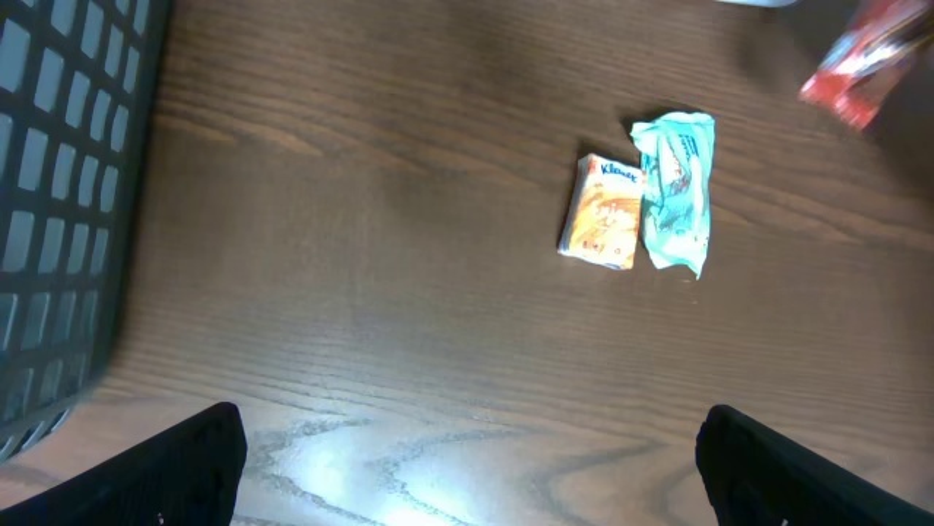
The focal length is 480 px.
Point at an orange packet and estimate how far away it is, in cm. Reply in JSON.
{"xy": [601, 227], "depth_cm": 33.3}
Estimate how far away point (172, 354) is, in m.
0.320
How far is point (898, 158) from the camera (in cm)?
40.9
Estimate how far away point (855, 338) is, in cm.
39.3
